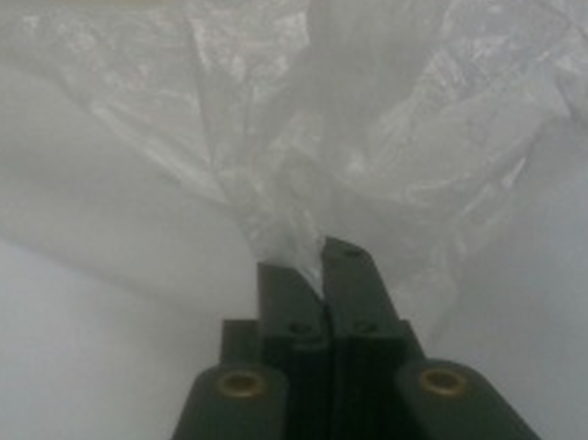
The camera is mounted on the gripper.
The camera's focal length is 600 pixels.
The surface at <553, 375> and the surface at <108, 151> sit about 14.3 cm from each other.
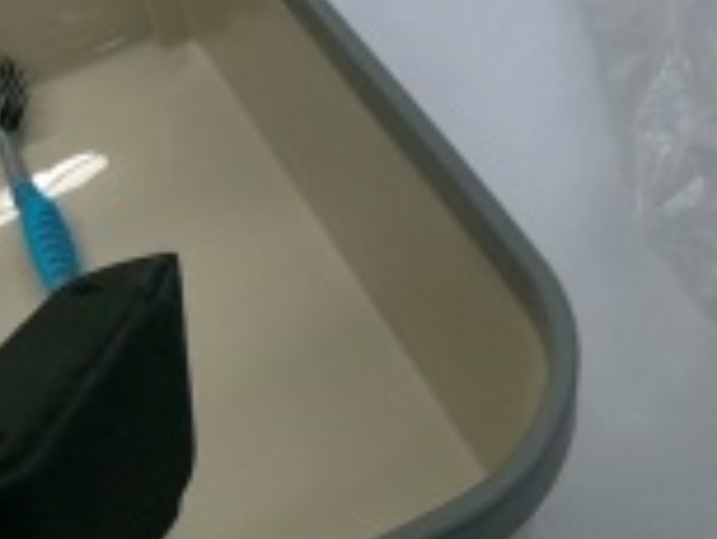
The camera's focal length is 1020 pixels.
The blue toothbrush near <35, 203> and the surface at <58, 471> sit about 24.9 cm from each other.
